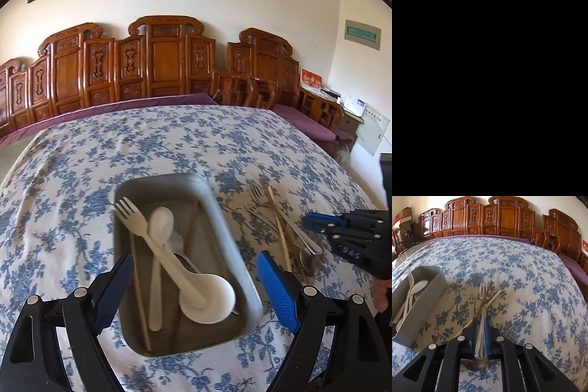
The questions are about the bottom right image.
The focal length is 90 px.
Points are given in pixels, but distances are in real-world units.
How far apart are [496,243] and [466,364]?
0.55 metres

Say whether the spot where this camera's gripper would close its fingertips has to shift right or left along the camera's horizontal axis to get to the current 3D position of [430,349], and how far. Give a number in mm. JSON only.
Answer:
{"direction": "left", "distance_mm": 35}

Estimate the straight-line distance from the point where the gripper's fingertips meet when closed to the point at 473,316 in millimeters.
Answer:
56

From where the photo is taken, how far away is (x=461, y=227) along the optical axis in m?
1.06

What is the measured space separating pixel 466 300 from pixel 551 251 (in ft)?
2.16

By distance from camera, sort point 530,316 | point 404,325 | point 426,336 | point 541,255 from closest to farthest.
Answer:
point 404,325 → point 426,336 → point 530,316 → point 541,255

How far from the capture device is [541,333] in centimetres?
15.7

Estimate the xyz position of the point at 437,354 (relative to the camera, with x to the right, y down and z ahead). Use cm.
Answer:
(-4.2, 5.0, 5.6)

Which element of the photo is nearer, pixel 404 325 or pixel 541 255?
pixel 404 325

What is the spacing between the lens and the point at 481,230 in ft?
3.46

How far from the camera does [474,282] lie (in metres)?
0.24

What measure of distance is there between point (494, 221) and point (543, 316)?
1.26 meters

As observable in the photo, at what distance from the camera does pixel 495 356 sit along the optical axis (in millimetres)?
65

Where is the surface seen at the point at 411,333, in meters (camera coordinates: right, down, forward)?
(-0.147, 0.075, 0.117)

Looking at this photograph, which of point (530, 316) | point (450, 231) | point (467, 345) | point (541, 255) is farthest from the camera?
point (450, 231)

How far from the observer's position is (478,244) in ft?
1.52

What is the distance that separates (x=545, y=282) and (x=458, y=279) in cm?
27.0

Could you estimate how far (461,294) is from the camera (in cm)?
21.6

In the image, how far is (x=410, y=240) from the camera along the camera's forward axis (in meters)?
1.05

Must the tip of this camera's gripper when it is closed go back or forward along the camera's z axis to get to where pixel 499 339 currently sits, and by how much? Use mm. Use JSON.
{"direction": "back", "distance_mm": 48}

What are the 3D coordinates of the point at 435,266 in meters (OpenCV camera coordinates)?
(-0.144, -0.076, 0.210)

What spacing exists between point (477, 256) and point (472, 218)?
1.11 m

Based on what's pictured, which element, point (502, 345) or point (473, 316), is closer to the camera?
point (502, 345)

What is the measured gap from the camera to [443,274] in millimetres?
203

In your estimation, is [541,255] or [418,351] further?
[541,255]

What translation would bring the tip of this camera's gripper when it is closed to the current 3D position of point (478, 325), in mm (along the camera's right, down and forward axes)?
(-8, 17, 40)

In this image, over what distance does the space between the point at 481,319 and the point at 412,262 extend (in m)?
0.49
